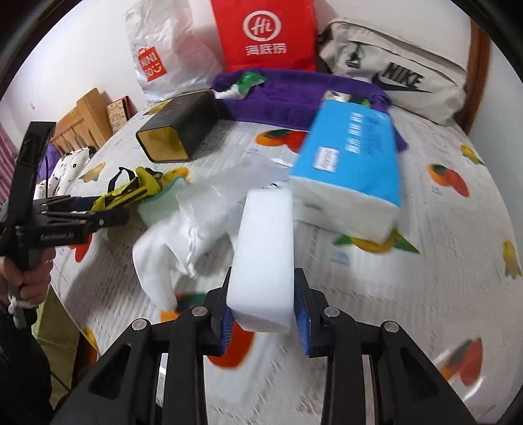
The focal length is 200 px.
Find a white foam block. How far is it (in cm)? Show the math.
Location: (264, 258)
Edges: (232, 260), (294, 261)
Size in the image = √((294 - 232)² + (261 - 260)²) = 62 px
Real size ≈ 2.9 cm
Depth = focal length · real size / size in the image = 200 · 2.9 / 62 = 9.4 cm
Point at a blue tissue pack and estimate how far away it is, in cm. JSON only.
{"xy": [353, 170], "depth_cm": 13.4}
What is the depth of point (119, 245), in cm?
18.8
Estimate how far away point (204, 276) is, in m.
0.161
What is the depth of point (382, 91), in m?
0.284
